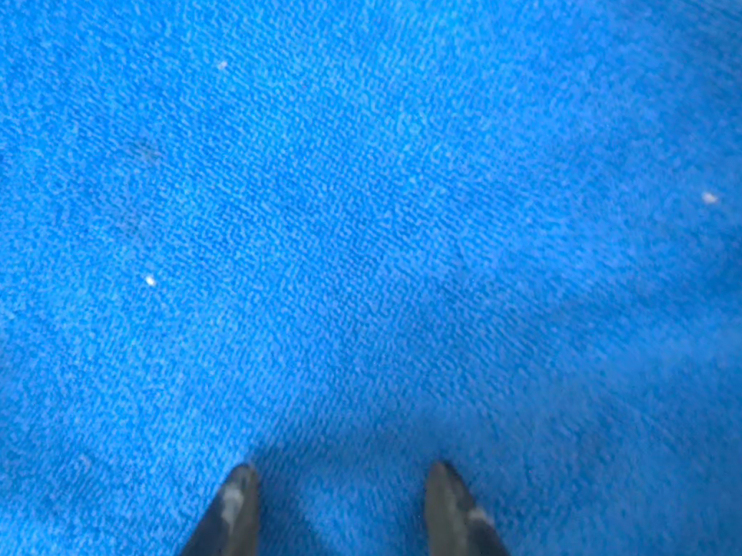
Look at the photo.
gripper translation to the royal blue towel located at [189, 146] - left 2.9 cm; up 5.3 cm; forward 3.5 cm
